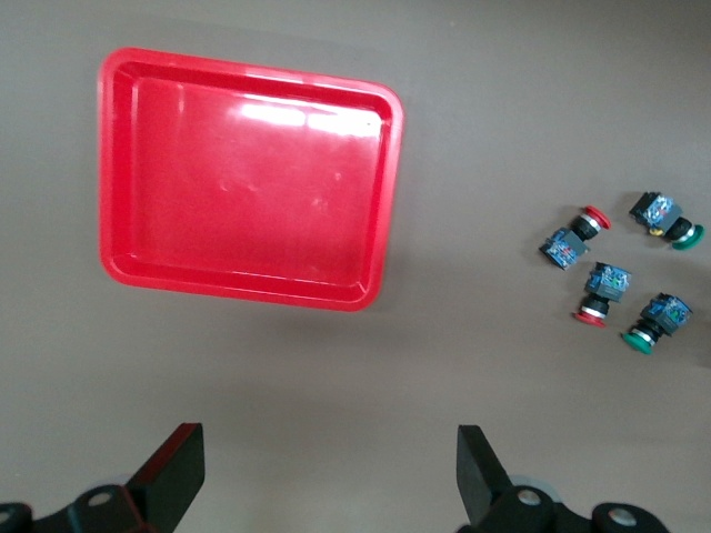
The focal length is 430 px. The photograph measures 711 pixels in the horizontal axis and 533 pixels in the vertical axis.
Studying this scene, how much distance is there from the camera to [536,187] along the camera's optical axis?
0.528 metres

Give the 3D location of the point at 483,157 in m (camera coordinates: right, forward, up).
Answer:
(0.151, 0.518, 0.138)

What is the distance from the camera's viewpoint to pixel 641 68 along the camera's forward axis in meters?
0.499

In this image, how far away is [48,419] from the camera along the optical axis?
1.900 ft

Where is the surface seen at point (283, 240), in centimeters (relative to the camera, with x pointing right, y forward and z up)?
(-9.3, 53.2, 3.8)

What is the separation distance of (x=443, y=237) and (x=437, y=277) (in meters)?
0.052

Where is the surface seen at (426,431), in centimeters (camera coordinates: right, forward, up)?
(9.3, 59.7, -22.3)

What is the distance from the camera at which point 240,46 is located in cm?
48.4

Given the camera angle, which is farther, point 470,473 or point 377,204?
point 377,204

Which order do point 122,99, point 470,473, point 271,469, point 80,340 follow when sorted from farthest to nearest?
point 271,469, point 80,340, point 122,99, point 470,473

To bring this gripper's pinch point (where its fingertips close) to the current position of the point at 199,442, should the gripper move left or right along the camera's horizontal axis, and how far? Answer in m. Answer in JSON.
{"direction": "left", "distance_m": 0.045}

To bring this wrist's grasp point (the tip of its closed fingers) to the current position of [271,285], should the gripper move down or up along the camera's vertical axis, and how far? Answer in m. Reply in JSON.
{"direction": "up", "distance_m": 0.044}

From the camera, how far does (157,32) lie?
47.9 cm

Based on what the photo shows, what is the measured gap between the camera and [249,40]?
48.3 centimetres

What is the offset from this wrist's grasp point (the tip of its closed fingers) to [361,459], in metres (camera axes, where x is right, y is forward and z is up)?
(0.014, 0.440, -0.202)

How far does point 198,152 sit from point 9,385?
406 millimetres

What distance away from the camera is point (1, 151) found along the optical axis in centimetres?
50.2

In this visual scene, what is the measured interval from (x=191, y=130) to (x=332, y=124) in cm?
16.5

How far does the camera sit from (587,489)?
62.5 centimetres

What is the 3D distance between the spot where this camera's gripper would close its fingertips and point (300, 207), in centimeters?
39.1

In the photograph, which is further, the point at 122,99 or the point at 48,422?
the point at 48,422

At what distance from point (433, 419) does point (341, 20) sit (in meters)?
0.514

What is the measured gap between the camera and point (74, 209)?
519 millimetres

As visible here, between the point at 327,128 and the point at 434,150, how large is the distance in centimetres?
13.1

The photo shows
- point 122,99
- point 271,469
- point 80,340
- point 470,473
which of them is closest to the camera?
point 470,473

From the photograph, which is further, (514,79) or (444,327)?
(444,327)

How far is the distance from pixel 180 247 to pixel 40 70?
9.71 inches
